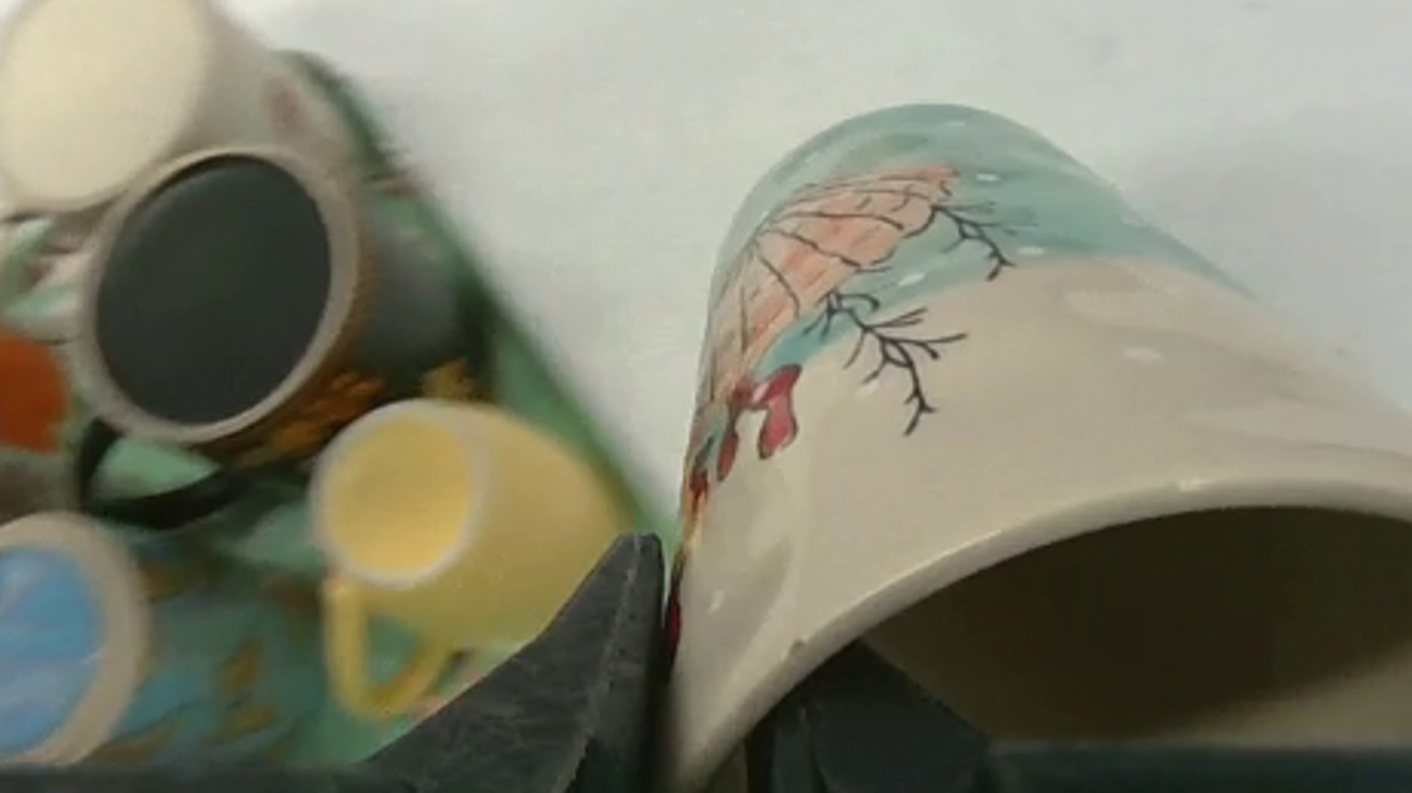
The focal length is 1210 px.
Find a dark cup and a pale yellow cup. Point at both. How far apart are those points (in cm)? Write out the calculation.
Dark cup: pixel (258, 310), depth ≈ 36.3 cm
Pale yellow cup: pixel (464, 525), depth ≈ 34.0 cm
Gap across the image ≈ 9.2 cm
Depth gap = 36.3 - 34.0 = 2.3 cm
Straight-line distance = √(gap across the image² + depth gap²) = √(9.2² + 2.3²) = 9.5 cm
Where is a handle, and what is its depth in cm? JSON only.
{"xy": [369, 696], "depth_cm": 40.3}
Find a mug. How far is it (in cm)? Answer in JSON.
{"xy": [75, 641], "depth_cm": 34.7}
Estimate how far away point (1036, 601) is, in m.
0.185
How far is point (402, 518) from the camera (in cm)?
34.4
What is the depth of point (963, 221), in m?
0.146
